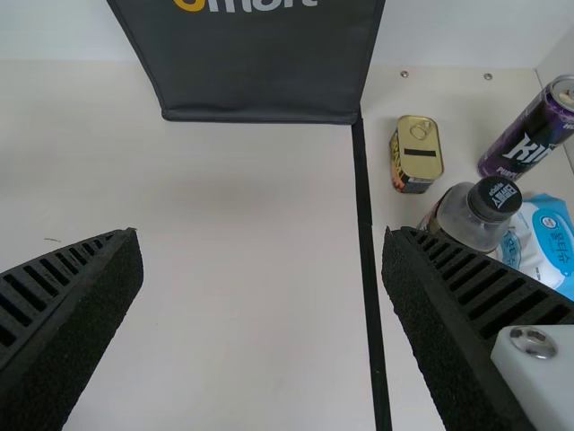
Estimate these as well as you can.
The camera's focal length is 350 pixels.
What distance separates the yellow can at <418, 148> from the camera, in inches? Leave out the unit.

18.6

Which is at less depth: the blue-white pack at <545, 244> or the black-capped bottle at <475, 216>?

black-capped bottle

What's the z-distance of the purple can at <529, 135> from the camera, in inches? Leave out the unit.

16.4

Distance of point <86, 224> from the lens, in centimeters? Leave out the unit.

47.0

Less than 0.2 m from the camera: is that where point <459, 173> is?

No.

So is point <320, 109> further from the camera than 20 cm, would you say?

Yes.

